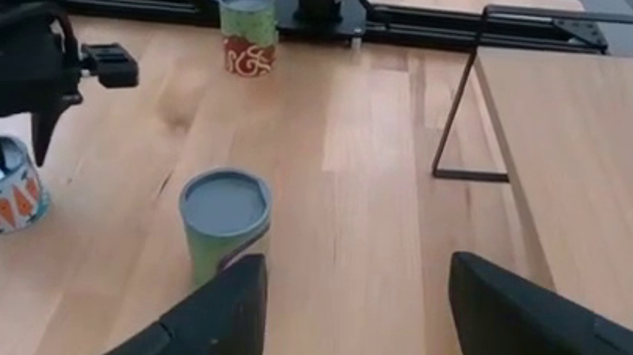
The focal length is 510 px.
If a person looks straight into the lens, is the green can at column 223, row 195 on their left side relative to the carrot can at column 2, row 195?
yes

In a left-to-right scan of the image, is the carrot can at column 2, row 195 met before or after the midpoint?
before

